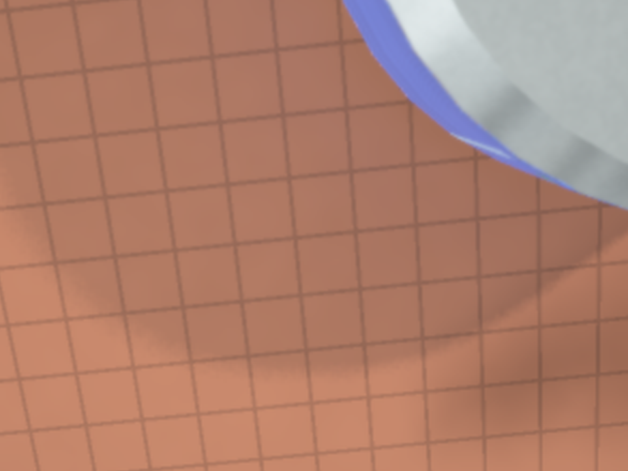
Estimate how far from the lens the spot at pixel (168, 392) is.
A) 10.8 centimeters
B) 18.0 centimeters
A)
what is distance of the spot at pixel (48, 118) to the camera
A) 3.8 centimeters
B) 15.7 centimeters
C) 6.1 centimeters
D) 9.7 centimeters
D)
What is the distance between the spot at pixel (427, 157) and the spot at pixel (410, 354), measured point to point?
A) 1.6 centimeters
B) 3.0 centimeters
B)
